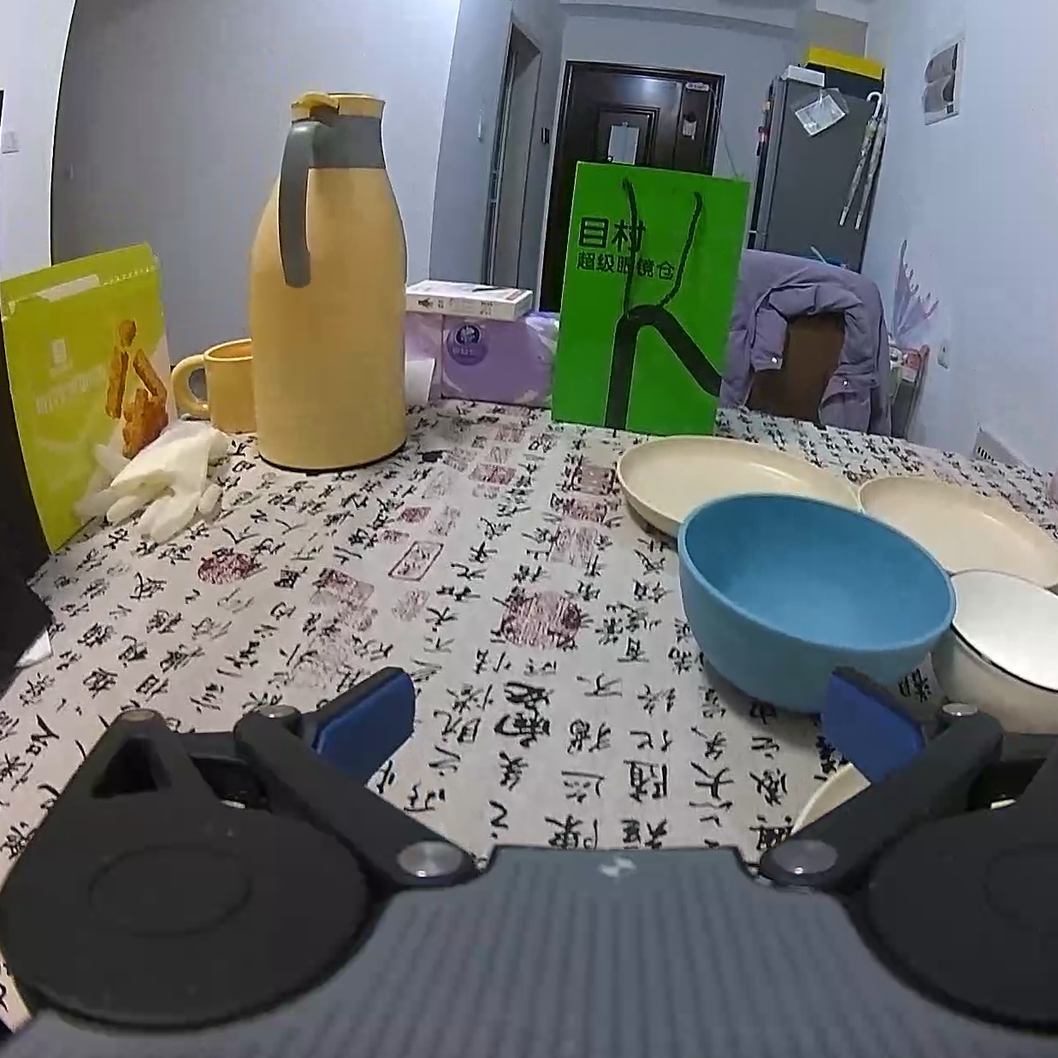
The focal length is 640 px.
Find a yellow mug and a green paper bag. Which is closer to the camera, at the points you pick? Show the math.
Yellow mug: at (226, 364), depth ≈ 51.6 cm
Green paper bag: at (653, 257), depth ≈ 58.1 cm
Compare the depths: 51.6 < 58.1
Answer: yellow mug
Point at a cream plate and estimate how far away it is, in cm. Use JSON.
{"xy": [667, 476], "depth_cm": 55.3}
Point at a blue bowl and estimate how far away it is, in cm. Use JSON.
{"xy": [791, 588], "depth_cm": 36.9}
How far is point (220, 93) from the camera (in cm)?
221.1
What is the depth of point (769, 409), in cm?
129.1
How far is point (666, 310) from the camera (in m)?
0.60
